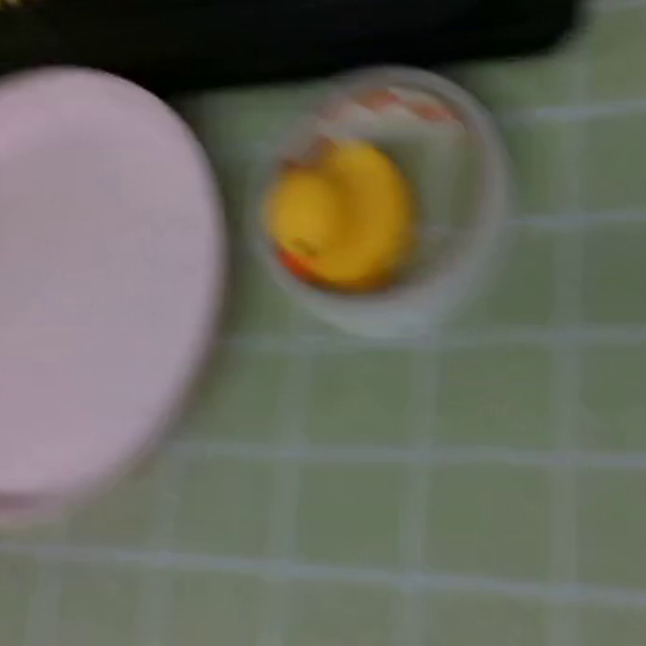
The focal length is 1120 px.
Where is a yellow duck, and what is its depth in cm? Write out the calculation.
Position in the image: (342, 212)
Edge pixels: (268, 216), (413, 216)
Size in the image = 413 − 268 = 145 px
True size ≈ 5.1 cm
Depth = focal length × true size ÷ size in the image = 1120 × 5.1 ÷ 145 = 39.4 cm
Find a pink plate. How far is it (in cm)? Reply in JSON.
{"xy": [32, 281], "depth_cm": 45.9}
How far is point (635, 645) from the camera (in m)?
0.327
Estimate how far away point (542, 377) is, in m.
0.365
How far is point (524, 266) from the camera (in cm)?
38.1
